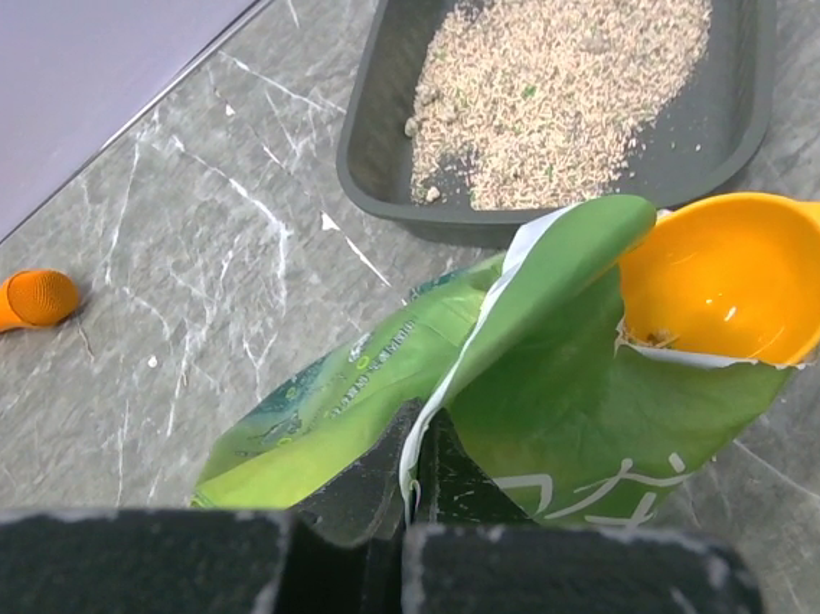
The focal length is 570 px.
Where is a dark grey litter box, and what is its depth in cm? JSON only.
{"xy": [369, 144], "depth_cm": 39.4}
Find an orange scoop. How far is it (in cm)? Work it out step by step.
Position in the image: (741, 274)
Opposite edges: (763, 194), (782, 364)
Span in the image = √((782 - 763)² + (364 - 194)²) = 171 px
Real span ≈ 5.2 cm
Distance from the camera = focal length × real span / span in the image = 570 × 5.2 / 171 = 17.3 cm
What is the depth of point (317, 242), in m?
0.43
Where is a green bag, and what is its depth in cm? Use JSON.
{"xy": [568, 418], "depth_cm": 16.4}
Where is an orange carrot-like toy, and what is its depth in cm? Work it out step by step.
Position in the image: (32, 300)
Opposite edges: (29, 269), (38, 328)
Span in the image = √((38 - 29)² + (328 - 269)²) = 60 px
Real span ≈ 4.9 cm
Distance from the camera = focal length × real span / span in the image = 570 × 4.9 / 60 = 46.5 cm
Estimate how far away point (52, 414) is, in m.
0.46
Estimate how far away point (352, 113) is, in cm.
38.4
